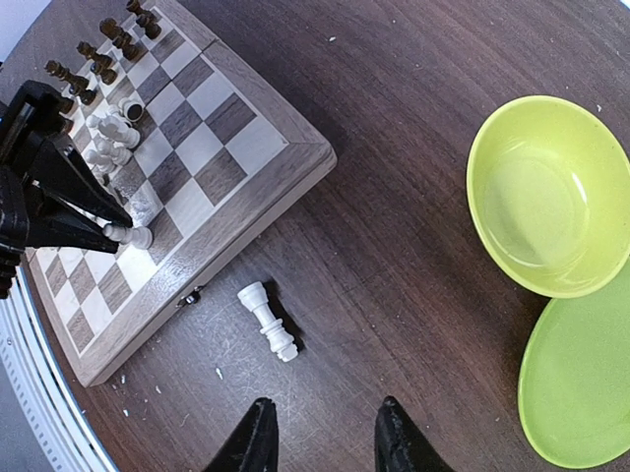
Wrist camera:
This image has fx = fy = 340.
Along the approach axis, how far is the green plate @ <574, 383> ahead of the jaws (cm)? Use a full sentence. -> Counting only the direction the gripper points, the green plate @ <574, 383> is ahead of the jaw tips by 5.1 cm.
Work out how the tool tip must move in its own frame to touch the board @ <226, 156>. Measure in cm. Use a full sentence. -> In the tool frame, the board is offset from the fingertips by 6.5 cm to the left, 4.8 cm up and 15.5 cm forward.
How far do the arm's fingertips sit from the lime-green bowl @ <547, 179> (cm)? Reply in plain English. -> Straight-line range from the fingertips to the lime-green bowl @ <547, 179>: 19.5 cm.
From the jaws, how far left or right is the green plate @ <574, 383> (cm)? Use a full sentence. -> The arm's lateral step to align the jaws with the green plate @ <574, 383> is 17.3 cm to the right.
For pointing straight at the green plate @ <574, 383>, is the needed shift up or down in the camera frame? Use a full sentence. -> The gripper, to aim squarely at the green plate @ <574, 383>, must move in the image down.
